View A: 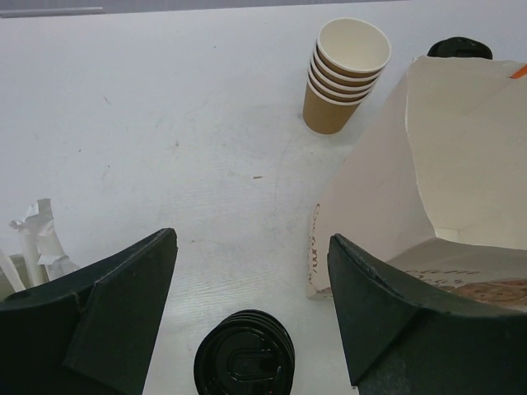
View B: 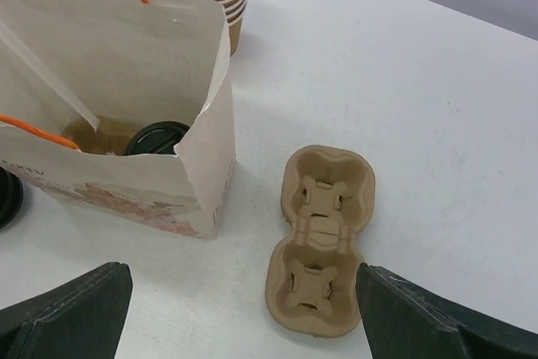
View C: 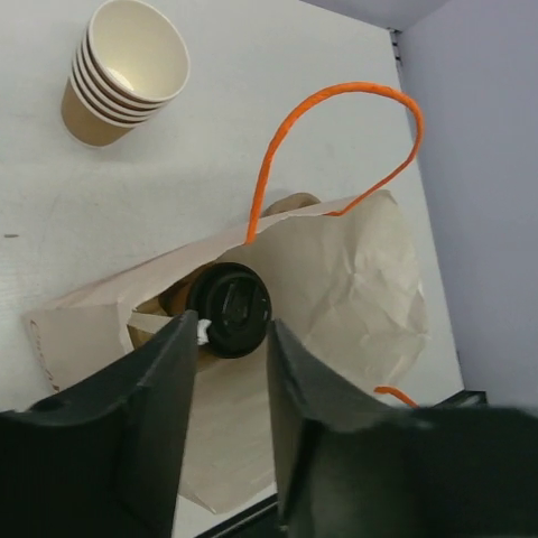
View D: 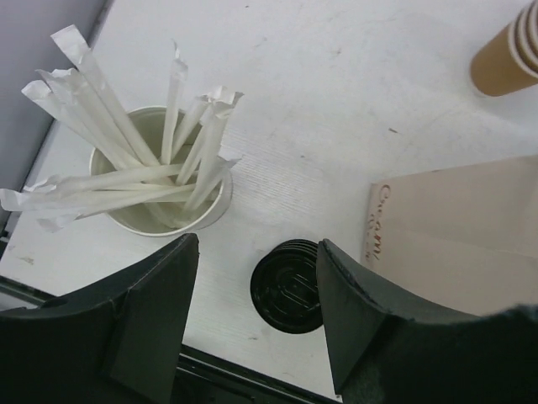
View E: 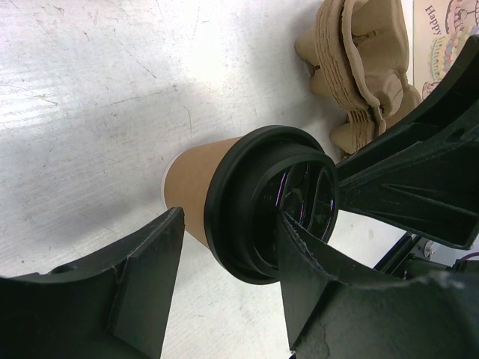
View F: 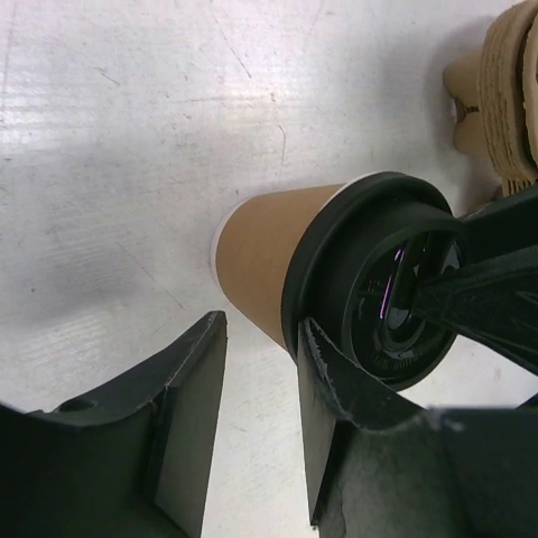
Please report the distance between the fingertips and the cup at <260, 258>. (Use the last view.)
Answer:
3.6 cm
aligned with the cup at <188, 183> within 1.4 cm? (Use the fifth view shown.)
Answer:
no
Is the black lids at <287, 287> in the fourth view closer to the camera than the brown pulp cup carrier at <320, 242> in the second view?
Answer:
yes
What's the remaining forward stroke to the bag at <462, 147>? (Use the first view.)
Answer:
13.0 cm
